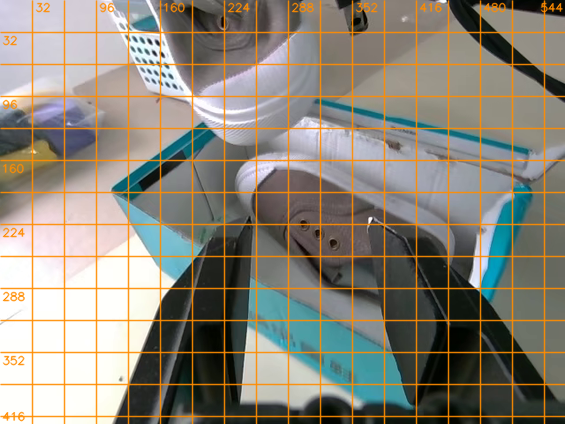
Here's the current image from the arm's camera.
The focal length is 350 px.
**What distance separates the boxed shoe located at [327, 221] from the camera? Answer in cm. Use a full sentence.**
From the viewpoint of this photo, the boxed shoe located at [327, 221] is 22.8 cm away.

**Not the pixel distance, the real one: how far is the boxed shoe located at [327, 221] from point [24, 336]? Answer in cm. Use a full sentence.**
The vector from the boxed shoe located at [327, 221] to point [24, 336] has a length of 24.1 cm.

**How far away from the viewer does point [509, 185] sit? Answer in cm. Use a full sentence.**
The depth of point [509, 185] is 19.3 cm.

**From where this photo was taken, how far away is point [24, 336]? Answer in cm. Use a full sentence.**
The photo places point [24, 336] at a depth of 25.5 cm.

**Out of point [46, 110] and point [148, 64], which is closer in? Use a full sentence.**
Of point [46, 110] and point [148, 64], the lower depth value goes to point [46, 110].

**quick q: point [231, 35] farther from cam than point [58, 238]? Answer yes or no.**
no

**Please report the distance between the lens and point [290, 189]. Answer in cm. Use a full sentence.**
The distance from the camera to point [290, 189] is 24.1 cm.

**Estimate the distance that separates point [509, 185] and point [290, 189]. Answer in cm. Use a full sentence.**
Measured point to point, point [509, 185] and point [290, 189] are 13.2 cm apart.

